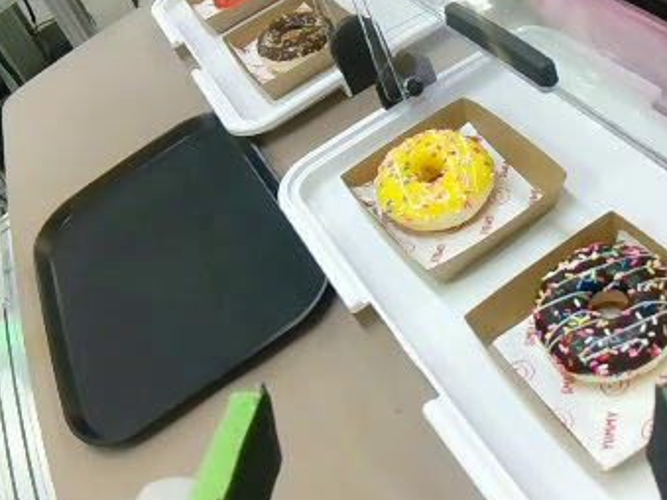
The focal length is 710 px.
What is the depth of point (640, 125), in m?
0.332
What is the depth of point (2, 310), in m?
0.850
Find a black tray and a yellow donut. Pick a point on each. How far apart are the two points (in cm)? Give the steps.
Black tray: pixel (174, 270), depth: about 61.1 cm
Yellow donut: pixel (437, 176), depth: about 56.3 cm
Difference in the image plane: about 25.3 cm
Depth difference = 61.1 - 56.3 = 4.8 cm
Straight-line distance = sqrt(difference in the image plane^2 + depth difference^2) = sqrt(25.3^2 + 4.8^2) = 25.8 cm
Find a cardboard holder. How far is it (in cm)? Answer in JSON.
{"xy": [538, 168], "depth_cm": 54.2}
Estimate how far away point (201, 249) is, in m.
0.620
